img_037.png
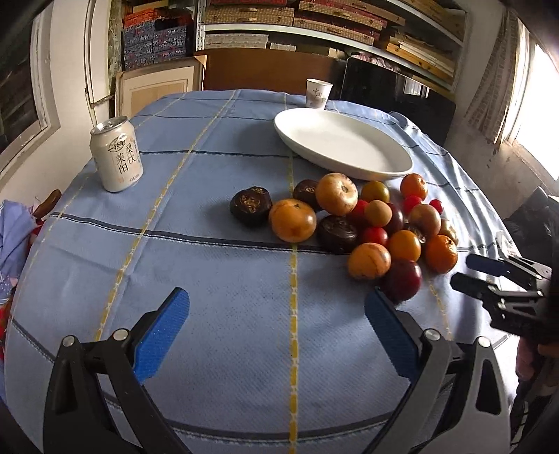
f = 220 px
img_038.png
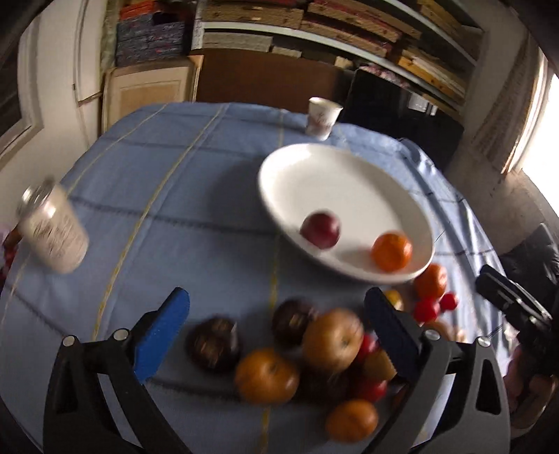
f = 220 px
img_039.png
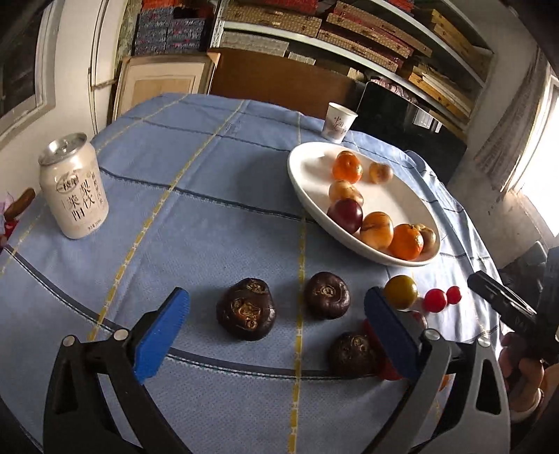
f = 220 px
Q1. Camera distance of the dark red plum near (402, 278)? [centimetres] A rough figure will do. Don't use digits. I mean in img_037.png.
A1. Sixteen centimetres.

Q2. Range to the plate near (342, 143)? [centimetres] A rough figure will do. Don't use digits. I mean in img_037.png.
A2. Thirty-eight centimetres.

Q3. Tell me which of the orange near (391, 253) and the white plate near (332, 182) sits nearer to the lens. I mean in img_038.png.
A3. The orange.

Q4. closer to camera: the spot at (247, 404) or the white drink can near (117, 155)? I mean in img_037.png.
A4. The spot at (247, 404).

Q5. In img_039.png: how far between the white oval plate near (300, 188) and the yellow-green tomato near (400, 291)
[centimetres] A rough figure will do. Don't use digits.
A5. Fifteen centimetres.

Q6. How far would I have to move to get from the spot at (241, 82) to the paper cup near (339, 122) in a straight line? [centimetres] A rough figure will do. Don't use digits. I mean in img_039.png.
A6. Ninety-one centimetres.

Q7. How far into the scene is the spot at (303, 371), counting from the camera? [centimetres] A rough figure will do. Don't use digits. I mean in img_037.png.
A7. Twelve centimetres.

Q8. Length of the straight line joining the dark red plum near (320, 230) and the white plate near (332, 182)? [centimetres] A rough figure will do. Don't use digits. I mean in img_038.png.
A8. Fifteen centimetres.

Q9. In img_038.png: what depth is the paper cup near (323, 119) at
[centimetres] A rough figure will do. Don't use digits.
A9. Forty-one centimetres.

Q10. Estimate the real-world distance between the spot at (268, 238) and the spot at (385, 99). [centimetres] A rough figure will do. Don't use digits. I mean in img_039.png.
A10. One hundred twenty-six centimetres.

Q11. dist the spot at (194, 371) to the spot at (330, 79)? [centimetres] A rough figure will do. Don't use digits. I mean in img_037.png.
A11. One hundred forty-nine centimetres.

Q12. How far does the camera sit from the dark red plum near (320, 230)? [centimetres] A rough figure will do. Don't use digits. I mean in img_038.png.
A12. Twenty centimetres.

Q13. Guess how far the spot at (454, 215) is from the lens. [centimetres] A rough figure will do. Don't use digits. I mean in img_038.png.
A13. Thirty-seven centimetres.

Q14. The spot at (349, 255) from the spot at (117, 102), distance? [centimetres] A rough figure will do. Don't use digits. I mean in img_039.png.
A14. One hundred fifty-three centimetres.

